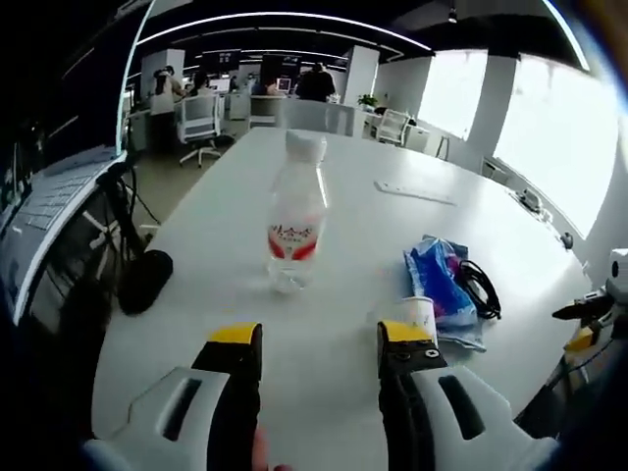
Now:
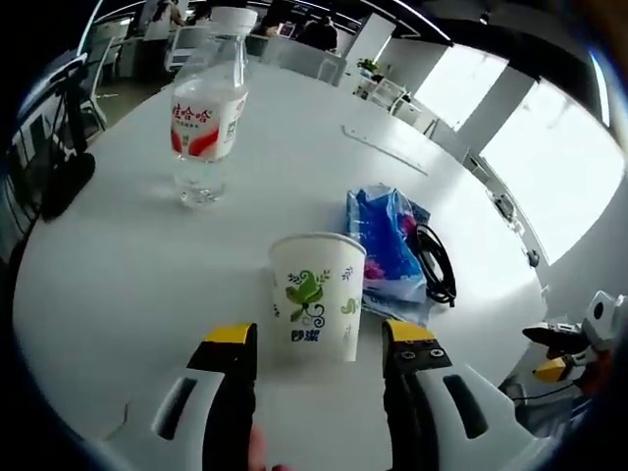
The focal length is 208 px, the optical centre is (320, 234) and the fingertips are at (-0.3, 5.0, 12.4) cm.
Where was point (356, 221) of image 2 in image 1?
[416, 275]
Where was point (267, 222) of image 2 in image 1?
[350, 293]
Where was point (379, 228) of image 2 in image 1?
[432, 274]
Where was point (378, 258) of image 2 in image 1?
[437, 299]
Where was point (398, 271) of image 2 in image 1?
[454, 306]
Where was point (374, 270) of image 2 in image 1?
[437, 310]
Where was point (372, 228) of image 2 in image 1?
[428, 276]
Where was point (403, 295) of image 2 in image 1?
[461, 322]
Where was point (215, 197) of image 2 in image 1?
[306, 283]
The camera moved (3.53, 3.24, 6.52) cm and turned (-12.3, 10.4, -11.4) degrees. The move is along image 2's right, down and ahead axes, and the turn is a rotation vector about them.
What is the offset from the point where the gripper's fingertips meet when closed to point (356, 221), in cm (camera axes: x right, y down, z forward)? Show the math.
Match in image 1: (416, 275)
Lens distortion: too large to triangulate
Estimated depth ≈ 22.1 cm
Right of the camera = (x - centre x) · depth / focal length = (356 - 320) · 22.1 / 208 = 3.8 cm
Down from the camera = (y - centre y) · depth / focal length = (221 - 234) · 22.1 / 208 = -1.4 cm
Offset = (right, down, depth) - fingertips = (3.8, -1.4, 22.1) - (-0.3, 5.0, 12.4) = (4.1, -6.4, 9.7) cm
Between the fingers? no
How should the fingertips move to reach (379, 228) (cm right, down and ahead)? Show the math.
Match in image 1: (432, 274)
Lens distortion: too large to triangulate
Estimated depth ≈ 21.4 cm
Right of the camera = (x - centre x) · depth / focal length = (379 - 320) · 21.4 / 208 = 6.1 cm
Down from the camera = (y - centre y) · depth / focal length = (228 - 234) · 21.4 / 208 = -0.6 cm
Offset = (right, down, depth) - fingertips = (6.1, -0.6, 21.4) - (-0.3, 5.0, 12.4) = (6.4, -5.6, 9.0) cm
Between the fingers? no
